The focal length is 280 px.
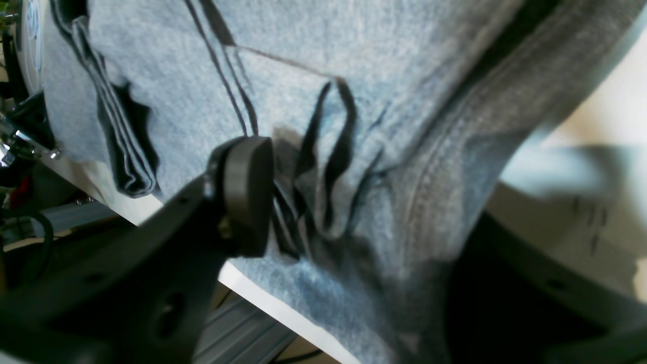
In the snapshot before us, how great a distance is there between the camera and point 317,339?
164 millimetres

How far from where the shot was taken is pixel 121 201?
336 mm

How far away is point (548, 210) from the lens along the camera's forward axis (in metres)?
0.086

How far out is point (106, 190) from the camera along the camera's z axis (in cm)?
35.5
